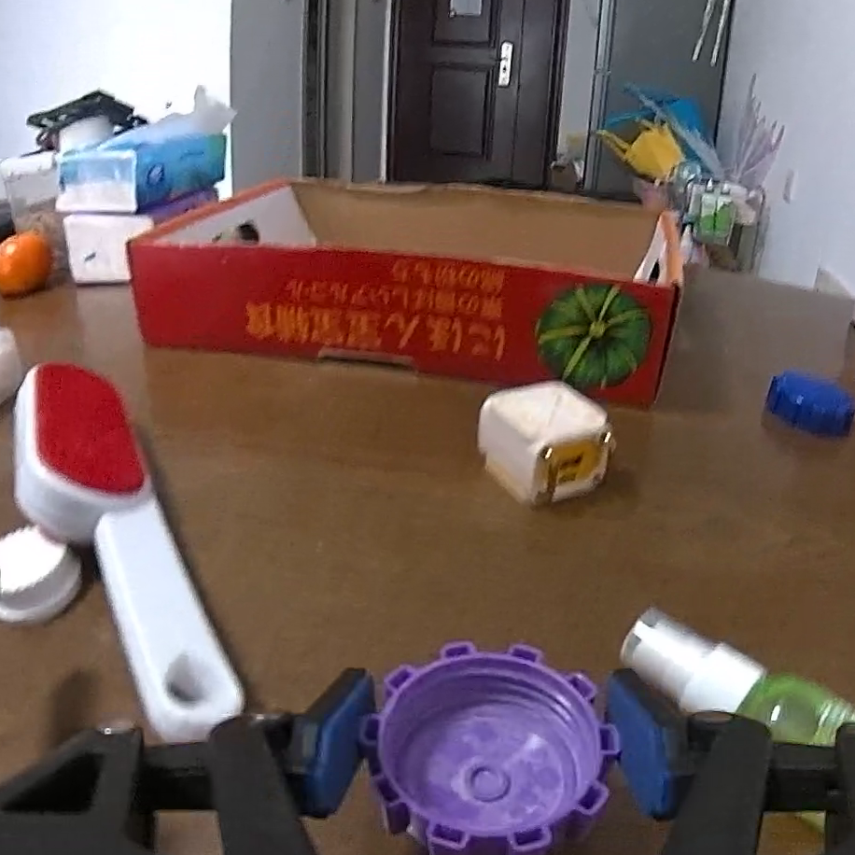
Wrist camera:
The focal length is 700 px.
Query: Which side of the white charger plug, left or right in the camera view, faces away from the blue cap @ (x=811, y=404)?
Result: left
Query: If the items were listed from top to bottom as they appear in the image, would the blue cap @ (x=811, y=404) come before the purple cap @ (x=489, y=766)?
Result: yes
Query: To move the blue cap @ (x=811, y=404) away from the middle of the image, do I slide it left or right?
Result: right
